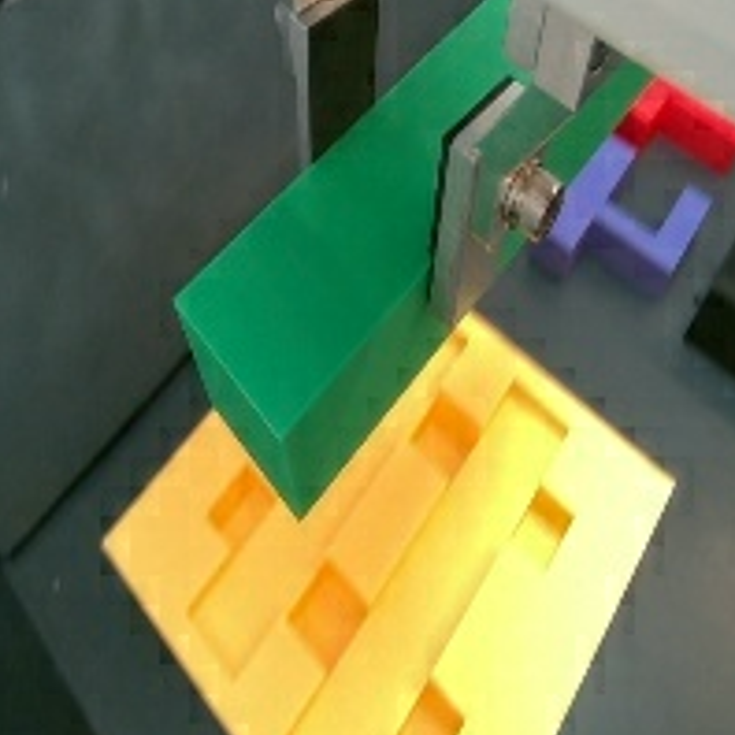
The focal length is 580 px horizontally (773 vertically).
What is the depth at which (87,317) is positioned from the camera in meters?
0.389

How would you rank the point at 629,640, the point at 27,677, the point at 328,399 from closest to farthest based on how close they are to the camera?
the point at 328,399 → the point at 27,677 → the point at 629,640

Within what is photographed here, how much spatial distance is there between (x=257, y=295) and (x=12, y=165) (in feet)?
1.001

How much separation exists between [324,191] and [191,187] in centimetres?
30.0

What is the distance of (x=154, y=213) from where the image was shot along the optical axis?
16.08 inches

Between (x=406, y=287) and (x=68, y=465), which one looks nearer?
(x=406, y=287)

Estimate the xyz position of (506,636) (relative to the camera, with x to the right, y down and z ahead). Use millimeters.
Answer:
(71, 103, 301)

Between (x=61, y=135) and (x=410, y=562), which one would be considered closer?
(x=410, y=562)

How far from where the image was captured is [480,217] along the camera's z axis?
120 millimetres

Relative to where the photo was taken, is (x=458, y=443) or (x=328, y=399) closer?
(x=328, y=399)

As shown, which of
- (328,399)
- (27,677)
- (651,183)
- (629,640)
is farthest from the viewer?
(651,183)

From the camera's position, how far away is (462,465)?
0.346m

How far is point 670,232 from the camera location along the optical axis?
1.411 feet

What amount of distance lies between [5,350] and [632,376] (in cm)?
42.5

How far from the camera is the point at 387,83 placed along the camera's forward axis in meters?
0.512

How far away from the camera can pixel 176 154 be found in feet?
1.357

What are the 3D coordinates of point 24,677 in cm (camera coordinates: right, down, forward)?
(-18.9, 12.8, 31.8)

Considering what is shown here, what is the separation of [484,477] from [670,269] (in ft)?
0.636

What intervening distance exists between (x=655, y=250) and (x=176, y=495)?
0.353 m

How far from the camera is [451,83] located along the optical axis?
6.72 inches

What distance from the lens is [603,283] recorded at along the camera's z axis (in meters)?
0.451

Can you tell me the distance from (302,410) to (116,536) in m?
0.245

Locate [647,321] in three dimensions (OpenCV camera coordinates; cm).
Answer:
(21.0, -2.6, 43.7)
